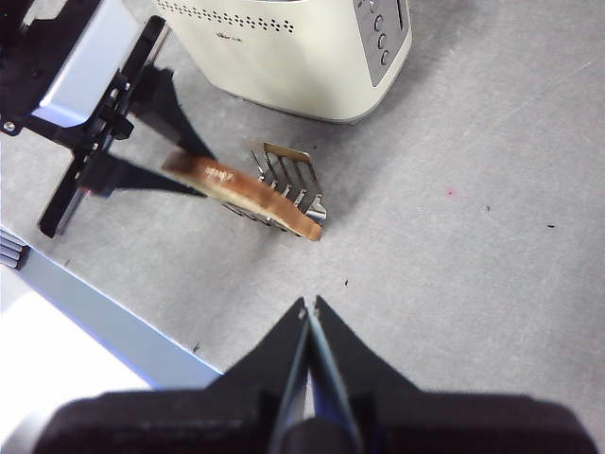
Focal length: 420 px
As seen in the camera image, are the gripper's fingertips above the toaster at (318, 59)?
no
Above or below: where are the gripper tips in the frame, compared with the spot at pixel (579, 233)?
below
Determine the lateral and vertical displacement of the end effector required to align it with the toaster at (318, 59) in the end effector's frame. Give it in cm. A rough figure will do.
1 cm to the right and 7 cm up
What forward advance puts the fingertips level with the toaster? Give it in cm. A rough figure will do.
approximately 31 cm
